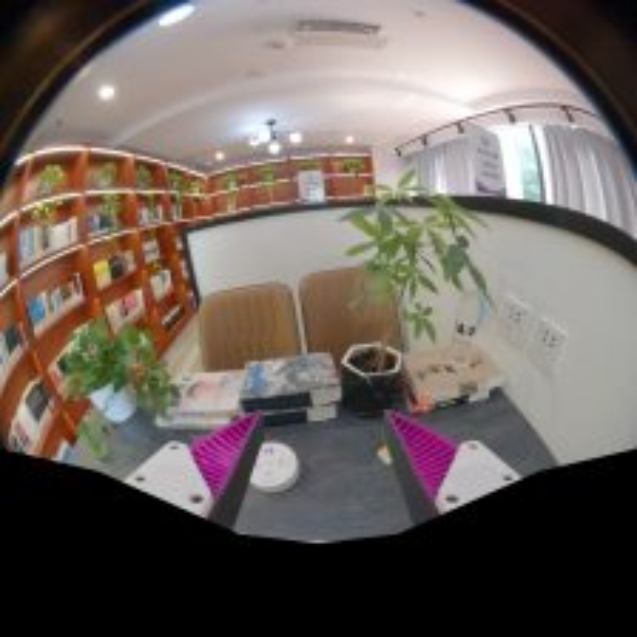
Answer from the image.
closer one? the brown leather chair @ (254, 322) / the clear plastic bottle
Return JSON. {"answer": "clear plastic bottle"}
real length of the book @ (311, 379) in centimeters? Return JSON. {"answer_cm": 19.6}
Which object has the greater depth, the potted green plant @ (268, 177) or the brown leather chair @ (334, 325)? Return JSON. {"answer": "potted green plant"}
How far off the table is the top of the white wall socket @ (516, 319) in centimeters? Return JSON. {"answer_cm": 21.7}
